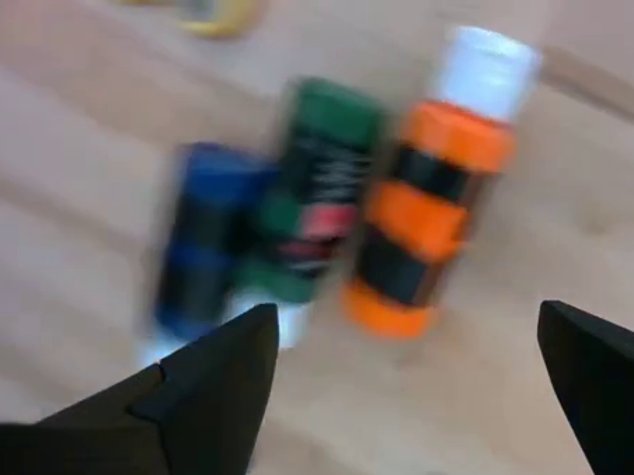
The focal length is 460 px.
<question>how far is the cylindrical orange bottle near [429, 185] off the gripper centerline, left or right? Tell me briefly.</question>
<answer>Maybe 0.6 centimetres right.</answer>
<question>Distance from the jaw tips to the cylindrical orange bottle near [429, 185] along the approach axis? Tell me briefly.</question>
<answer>Close to 4.2 centimetres.</answer>
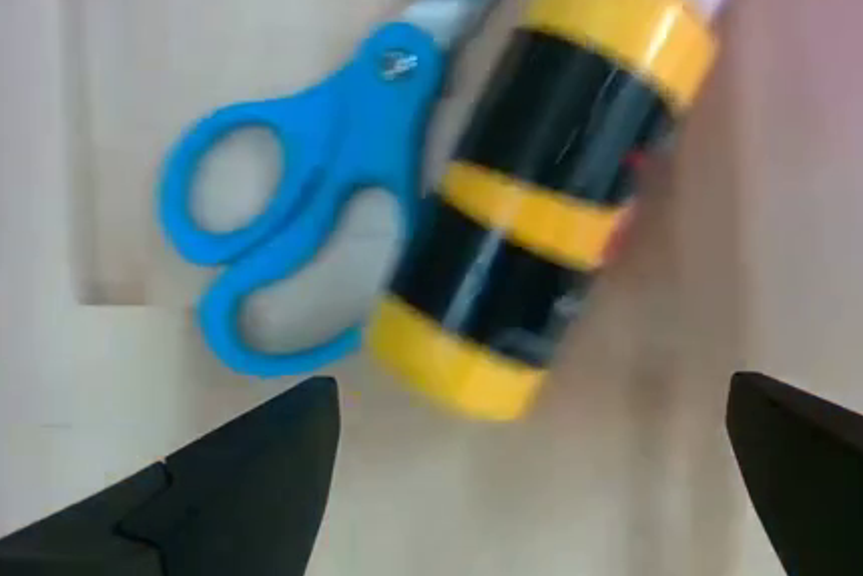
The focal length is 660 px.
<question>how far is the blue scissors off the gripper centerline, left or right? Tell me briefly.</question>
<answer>Maybe 5.5 centimetres left.</answer>
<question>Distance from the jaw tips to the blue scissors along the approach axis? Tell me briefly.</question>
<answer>Close to 3.7 centimetres.</answer>
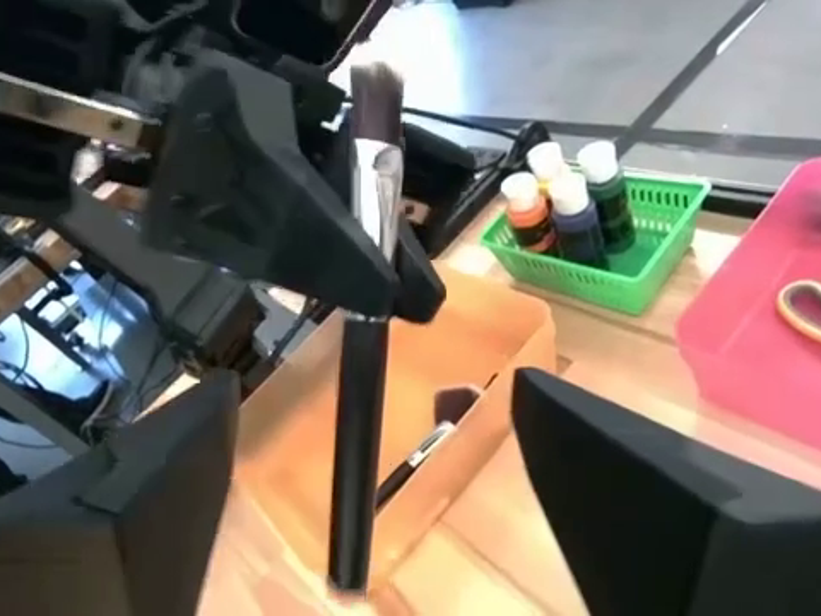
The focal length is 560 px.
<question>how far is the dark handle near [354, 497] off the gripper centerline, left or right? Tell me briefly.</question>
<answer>Maybe 0.6 centimetres left.</answer>
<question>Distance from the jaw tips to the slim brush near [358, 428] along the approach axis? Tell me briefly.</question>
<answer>Close to 1.9 centimetres.</answer>
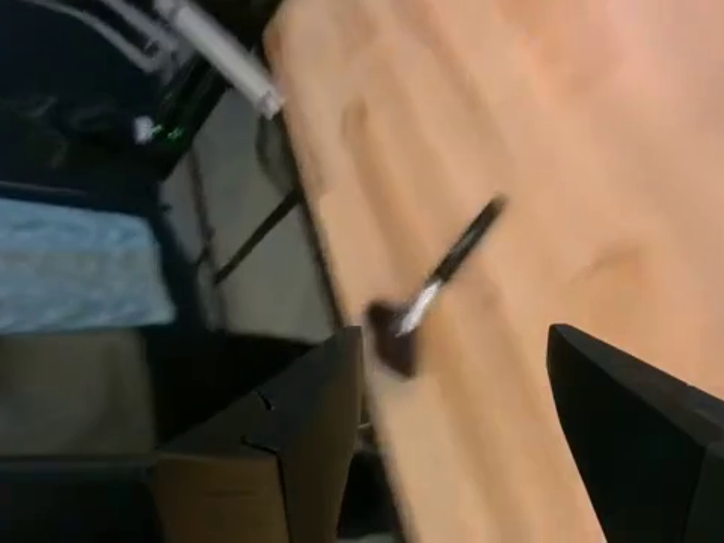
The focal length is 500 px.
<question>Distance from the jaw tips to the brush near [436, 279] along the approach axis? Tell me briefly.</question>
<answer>Close to 22.2 centimetres.</answer>
